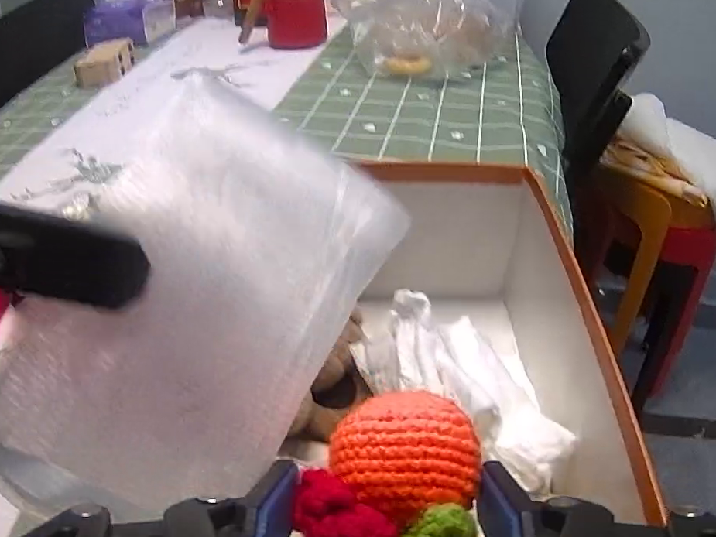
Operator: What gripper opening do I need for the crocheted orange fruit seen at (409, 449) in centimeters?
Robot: 3.5 cm
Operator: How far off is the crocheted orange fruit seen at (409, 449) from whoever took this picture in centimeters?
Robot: 13.6 cm
